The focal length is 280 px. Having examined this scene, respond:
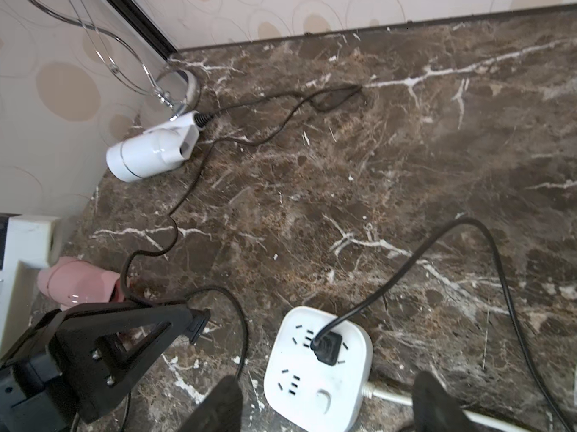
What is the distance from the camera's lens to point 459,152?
0.306 metres

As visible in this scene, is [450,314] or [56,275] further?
[56,275]

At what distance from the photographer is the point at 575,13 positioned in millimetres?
299

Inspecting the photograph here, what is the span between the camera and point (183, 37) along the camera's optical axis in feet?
2.376

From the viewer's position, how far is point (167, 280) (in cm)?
45.8

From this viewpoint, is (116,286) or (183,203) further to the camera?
(183,203)

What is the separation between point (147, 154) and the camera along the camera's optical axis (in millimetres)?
510

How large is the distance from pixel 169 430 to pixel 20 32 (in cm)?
69.0

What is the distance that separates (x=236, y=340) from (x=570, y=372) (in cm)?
33.1

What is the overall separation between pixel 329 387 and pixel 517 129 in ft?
1.046

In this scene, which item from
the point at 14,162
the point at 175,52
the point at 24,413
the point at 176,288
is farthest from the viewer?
the point at 175,52

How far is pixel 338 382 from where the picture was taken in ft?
0.828

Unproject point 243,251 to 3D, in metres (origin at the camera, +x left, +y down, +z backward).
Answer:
(0.059, 0.047, -0.405)

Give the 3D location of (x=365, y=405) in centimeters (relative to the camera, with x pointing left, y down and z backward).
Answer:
(-7.5, 17.1, -26.1)

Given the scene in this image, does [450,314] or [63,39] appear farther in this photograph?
[63,39]

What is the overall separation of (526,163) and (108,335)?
40.8 centimetres

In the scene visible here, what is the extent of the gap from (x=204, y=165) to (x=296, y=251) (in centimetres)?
25.2

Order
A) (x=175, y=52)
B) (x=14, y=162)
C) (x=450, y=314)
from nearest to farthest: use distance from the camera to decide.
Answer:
(x=450, y=314) → (x=14, y=162) → (x=175, y=52)

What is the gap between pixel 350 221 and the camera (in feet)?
1.121

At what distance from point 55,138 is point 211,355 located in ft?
1.856

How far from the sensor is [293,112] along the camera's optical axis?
1.512 feet

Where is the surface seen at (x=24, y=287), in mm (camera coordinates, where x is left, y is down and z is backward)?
(169, 44, -207)

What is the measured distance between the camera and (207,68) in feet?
2.092
